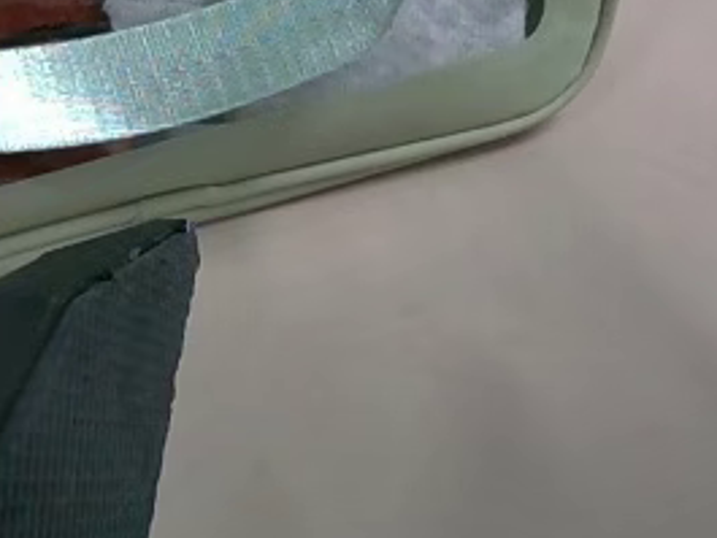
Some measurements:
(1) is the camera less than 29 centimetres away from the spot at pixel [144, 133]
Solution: Yes.
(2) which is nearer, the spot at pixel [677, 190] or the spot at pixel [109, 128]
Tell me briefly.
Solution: Going with the spot at pixel [109, 128].
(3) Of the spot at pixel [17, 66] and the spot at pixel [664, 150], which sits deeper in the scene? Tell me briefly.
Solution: The spot at pixel [664, 150] is deeper.
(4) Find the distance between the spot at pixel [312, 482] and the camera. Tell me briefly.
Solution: 19.4 centimetres.
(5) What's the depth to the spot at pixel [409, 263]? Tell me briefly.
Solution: Roughly 23.7 centimetres from the viewpoint.
